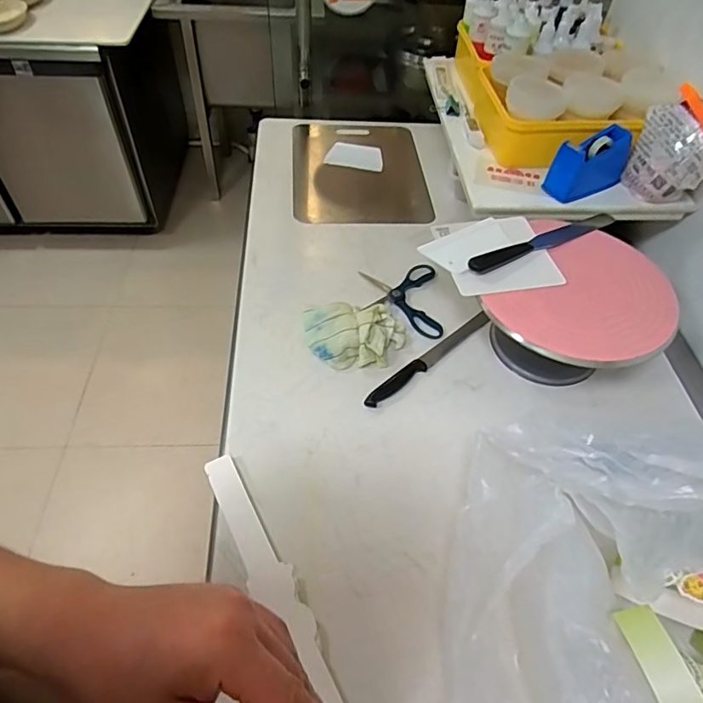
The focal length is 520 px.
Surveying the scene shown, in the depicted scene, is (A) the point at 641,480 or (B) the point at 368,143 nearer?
(A) the point at 641,480

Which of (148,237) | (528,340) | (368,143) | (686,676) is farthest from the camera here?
(148,237)

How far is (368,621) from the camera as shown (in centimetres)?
59.2

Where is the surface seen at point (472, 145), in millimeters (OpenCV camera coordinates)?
(226, -384, 963)

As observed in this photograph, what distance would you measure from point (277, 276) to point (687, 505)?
2.351 feet

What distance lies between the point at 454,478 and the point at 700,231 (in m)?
0.616

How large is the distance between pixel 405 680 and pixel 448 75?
118.3 cm

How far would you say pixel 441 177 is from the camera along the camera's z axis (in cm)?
114.1

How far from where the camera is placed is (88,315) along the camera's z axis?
2.012 m

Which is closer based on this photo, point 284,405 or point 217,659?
point 217,659

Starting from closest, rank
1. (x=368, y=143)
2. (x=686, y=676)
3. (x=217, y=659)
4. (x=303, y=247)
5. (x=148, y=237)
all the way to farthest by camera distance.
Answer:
(x=217, y=659)
(x=686, y=676)
(x=303, y=247)
(x=368, y=143)
(x=148, y=237)

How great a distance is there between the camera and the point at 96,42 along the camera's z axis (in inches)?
64.02

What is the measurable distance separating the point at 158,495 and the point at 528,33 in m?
1.610

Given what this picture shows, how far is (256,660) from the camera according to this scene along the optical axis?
24.5 centimetres

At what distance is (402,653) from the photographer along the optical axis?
22.33 inches

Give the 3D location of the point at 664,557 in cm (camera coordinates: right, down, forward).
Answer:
(28.9, 19.1, 47.6)

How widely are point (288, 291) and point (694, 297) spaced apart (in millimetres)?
697

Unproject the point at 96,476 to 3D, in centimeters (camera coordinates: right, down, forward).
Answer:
(-81.8, 40.0, 165.6)

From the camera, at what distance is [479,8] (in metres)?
1.069

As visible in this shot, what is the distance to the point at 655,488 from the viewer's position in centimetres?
44.4

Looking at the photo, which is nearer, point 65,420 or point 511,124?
point 511,124

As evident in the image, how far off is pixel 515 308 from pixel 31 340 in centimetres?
188.3

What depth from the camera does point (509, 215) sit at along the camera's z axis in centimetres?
85.5
